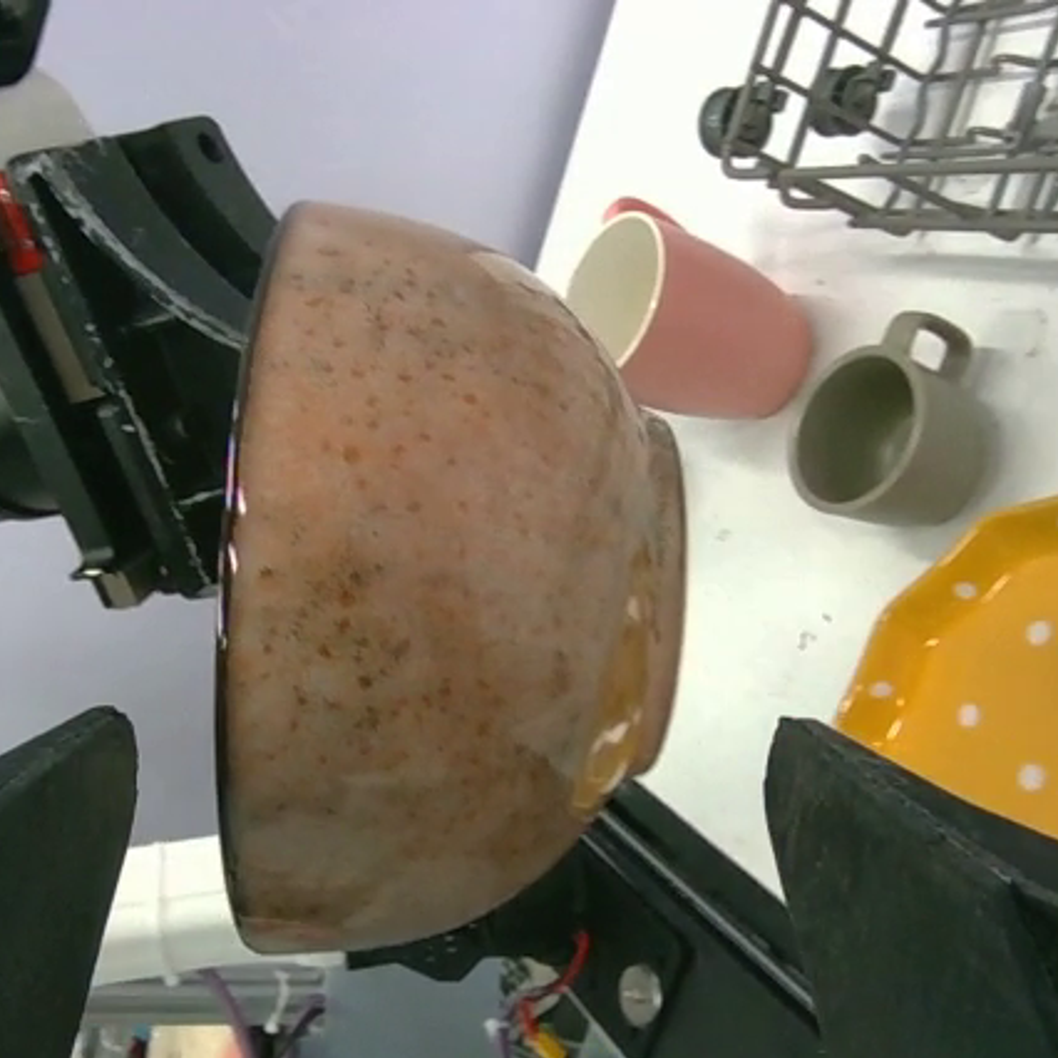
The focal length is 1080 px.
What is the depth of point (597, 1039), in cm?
56.8
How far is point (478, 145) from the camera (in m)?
0.756
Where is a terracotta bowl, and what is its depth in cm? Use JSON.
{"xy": [453, 520], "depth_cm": 13.9}
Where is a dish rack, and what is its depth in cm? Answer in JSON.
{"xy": [1009, 117], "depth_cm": 43.7}
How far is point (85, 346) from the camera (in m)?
0.226
